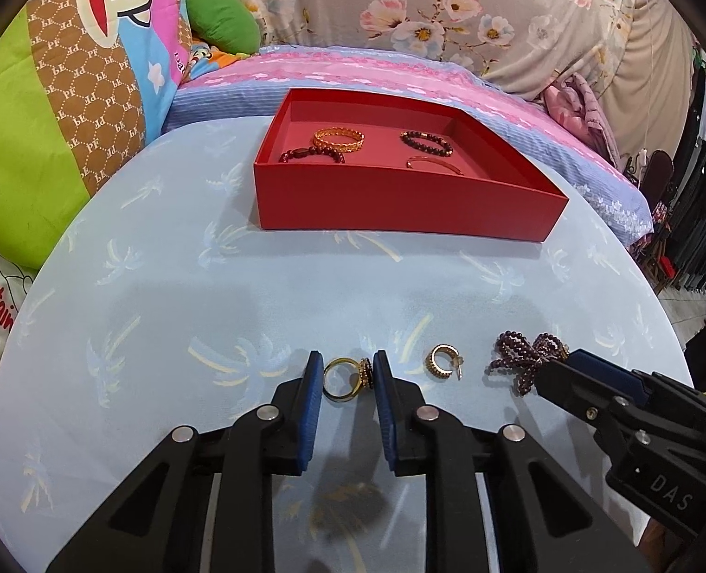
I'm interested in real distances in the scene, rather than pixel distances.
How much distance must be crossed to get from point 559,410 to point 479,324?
74 mm

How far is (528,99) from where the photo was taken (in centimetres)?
88.7

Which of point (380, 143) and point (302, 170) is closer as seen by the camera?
point (302, 170)

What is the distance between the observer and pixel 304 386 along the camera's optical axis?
92 mm

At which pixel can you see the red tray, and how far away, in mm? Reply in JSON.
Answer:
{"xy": [393, 206], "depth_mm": 175}

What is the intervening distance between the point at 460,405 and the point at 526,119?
76.0 cm

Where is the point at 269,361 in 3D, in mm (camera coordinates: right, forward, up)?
(-38, 125, -35)

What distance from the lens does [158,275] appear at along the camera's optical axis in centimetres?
14.7

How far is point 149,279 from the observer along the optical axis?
0.143 metres

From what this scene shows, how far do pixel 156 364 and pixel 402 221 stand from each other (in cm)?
17.0

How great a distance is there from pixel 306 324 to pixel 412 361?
55 millimetres

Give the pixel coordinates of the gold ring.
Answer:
(345, 381)

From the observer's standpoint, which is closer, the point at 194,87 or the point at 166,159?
the point at 166,159

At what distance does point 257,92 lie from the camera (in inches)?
13.98

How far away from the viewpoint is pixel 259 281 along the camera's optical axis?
154 millimetres

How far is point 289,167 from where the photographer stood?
0.478 feet

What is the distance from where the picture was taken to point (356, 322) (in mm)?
145

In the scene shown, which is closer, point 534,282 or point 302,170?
point 302,170

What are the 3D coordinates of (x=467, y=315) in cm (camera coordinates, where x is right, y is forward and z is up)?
(6.6, 15.5, -1.7)
